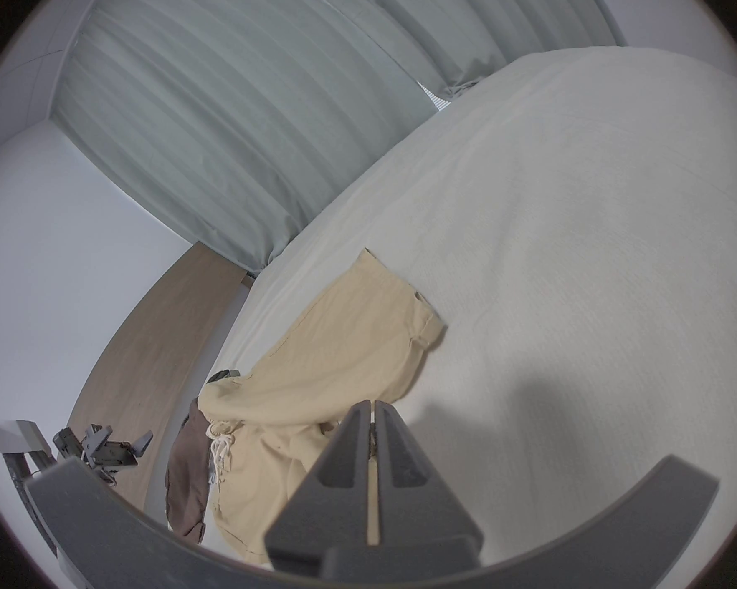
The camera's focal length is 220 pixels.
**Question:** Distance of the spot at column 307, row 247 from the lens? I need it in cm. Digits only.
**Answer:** 74.0

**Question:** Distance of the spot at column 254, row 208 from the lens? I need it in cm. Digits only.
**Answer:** 108.0

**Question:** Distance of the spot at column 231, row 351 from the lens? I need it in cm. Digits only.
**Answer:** 70.1

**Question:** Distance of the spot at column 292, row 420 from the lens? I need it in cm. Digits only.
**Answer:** 17.0

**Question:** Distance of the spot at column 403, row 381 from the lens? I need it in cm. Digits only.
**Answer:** 14.8

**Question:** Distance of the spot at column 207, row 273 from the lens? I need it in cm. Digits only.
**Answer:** 110.9

